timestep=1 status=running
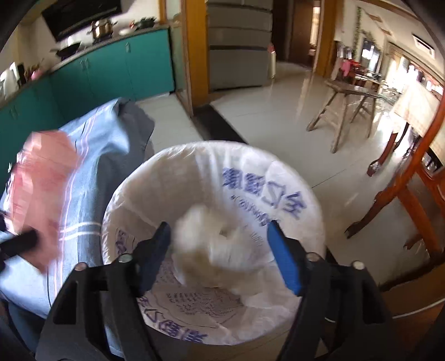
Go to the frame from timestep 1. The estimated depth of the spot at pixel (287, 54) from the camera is 3.341 m.
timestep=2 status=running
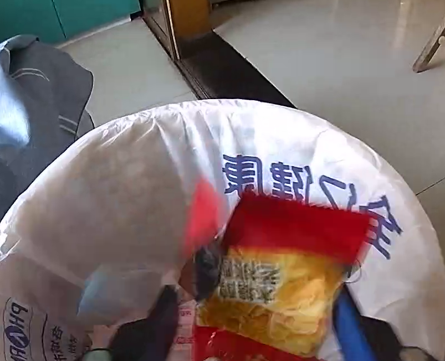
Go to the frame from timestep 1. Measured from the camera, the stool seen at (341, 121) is 0.872 m away.
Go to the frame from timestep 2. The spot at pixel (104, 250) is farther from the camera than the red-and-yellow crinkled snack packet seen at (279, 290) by 0.160 m.
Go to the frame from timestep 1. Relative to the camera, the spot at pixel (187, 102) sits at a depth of 1.255 m.
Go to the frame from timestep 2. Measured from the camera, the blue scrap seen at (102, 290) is 0.271 m away.
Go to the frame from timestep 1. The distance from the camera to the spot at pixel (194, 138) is 1.096 m.
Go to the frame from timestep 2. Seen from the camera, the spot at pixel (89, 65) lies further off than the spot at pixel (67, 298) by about 1.148 m.
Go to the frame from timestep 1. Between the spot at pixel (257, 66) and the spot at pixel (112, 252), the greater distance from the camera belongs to the spot at pixel (257, 66).
